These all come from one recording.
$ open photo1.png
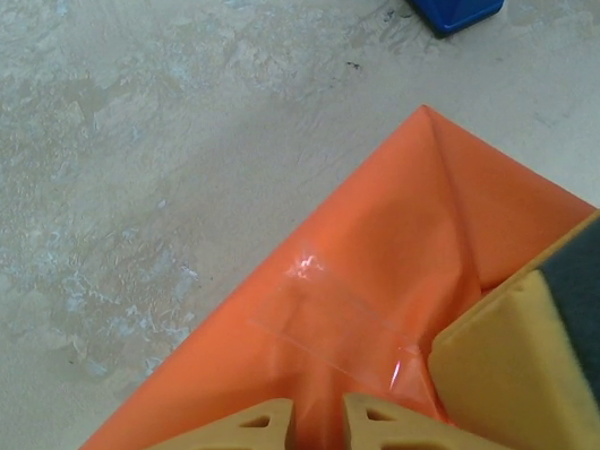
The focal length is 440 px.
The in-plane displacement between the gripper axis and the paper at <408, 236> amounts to 0.9 inches to the right and 1.1 inches up.
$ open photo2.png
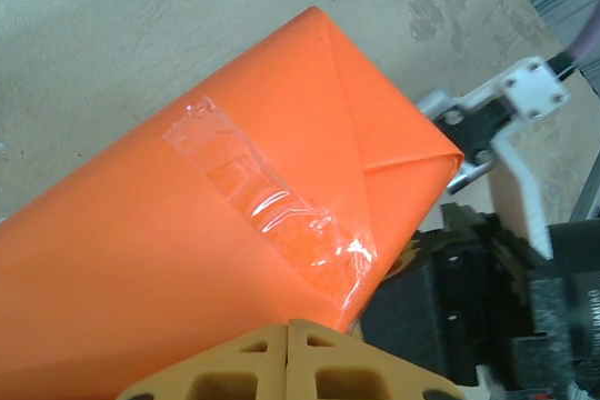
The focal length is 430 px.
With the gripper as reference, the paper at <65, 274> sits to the left.
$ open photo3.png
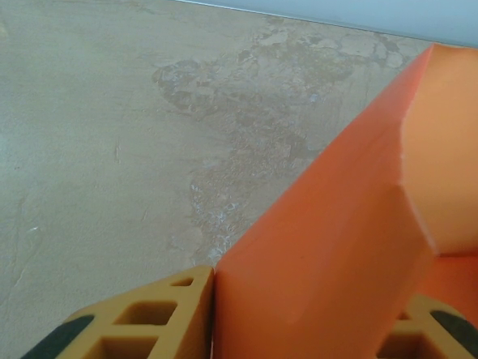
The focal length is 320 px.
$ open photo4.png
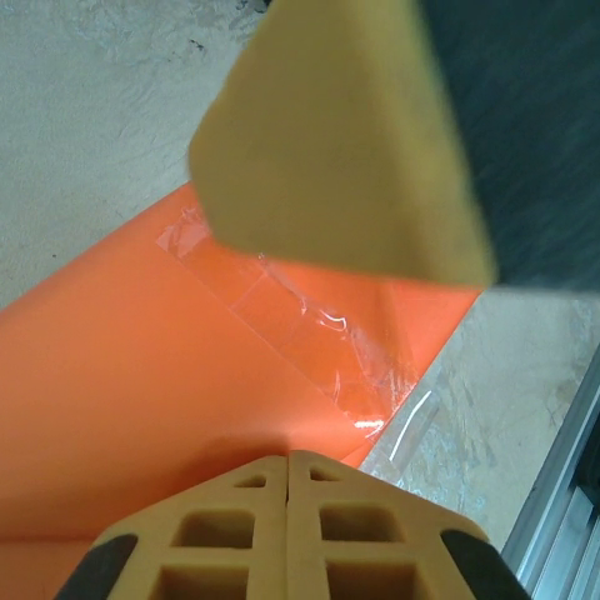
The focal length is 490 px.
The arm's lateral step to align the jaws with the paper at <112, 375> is 1.2 inches to the left.
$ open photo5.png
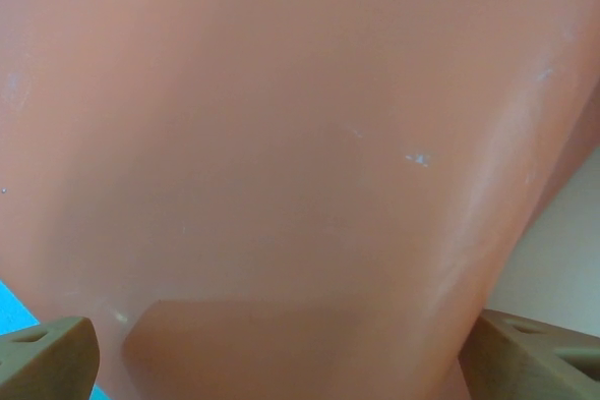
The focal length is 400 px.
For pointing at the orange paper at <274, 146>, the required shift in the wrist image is up.
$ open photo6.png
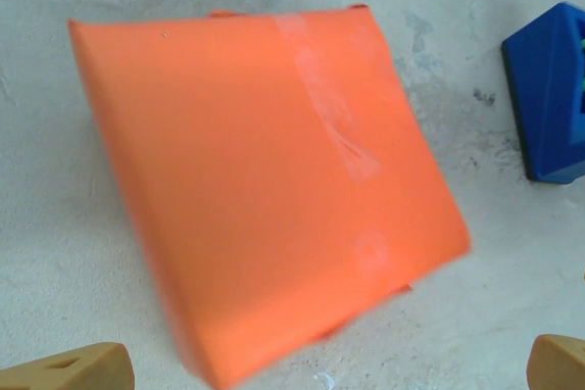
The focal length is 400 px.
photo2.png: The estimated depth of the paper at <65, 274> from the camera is 3.3 inches.
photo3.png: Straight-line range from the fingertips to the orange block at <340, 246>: 1.8 inches.
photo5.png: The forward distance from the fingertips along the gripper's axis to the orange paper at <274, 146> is 0.7 inches.
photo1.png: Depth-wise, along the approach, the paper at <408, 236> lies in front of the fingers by 1.1 inches.
